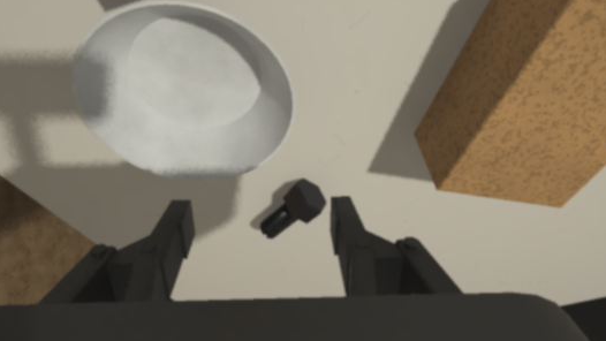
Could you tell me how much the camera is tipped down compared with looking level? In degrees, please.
Around 44 degrees.
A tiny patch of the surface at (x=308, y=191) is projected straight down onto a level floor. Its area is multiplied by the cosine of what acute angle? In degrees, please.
Around 89 degrees.
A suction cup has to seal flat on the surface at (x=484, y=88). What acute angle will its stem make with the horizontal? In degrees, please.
Around 0 degrees.
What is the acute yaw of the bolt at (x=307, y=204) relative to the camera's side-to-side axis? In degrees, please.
Around 49 degrees.
